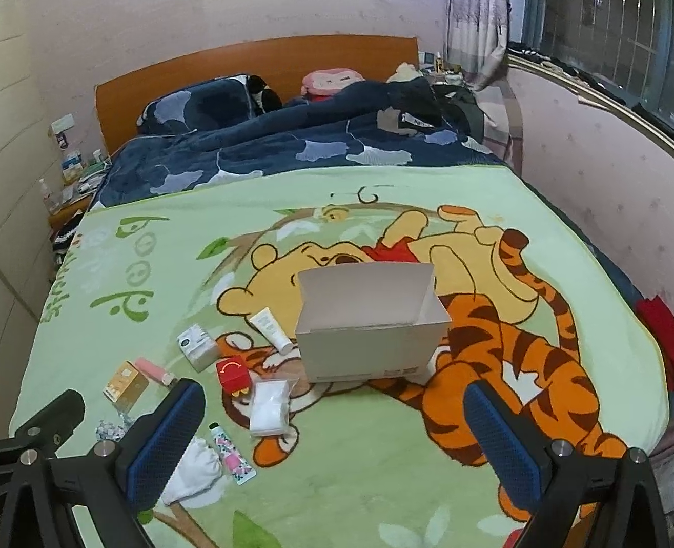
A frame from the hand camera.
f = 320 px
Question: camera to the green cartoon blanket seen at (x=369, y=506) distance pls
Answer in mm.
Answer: 362

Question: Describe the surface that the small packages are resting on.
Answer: They are resting on a bed covered with a light green cartoon-print blanket.

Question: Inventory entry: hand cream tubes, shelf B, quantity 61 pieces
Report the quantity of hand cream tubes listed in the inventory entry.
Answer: The entry lists 61 pieces of hand cream tubes.

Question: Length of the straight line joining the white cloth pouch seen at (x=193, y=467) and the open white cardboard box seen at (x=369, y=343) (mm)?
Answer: 330

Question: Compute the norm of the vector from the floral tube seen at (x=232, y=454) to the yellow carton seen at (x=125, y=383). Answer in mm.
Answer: 232

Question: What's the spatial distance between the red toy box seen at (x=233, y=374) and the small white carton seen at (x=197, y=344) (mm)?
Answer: 102

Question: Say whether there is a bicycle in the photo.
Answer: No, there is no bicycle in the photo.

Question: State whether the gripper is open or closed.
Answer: It is open.

